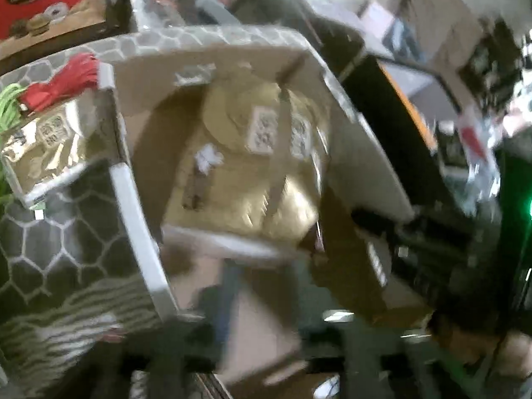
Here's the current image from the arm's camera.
Suppose the gold-brown package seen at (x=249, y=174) is to be moved into the red tassel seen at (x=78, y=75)'s column of the photo. Is the needed shift toward the right? no
Treating the picture as a map oriented with north at the top, which is further south: the red tassel or the gold-brown package? the gold-brown package
If the red tassel had to be moved to sit on the centre marker, should it go right or left? right
